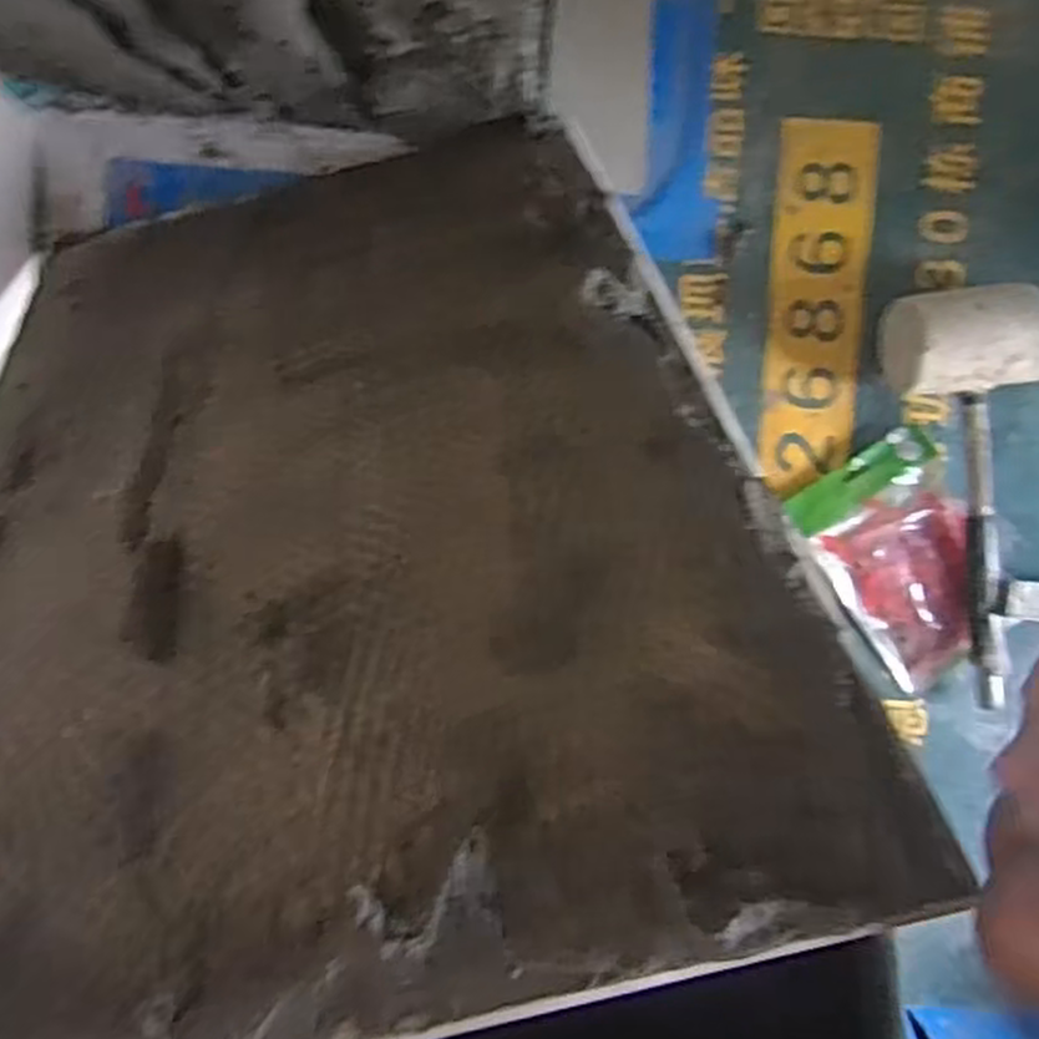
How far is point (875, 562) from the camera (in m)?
0.679
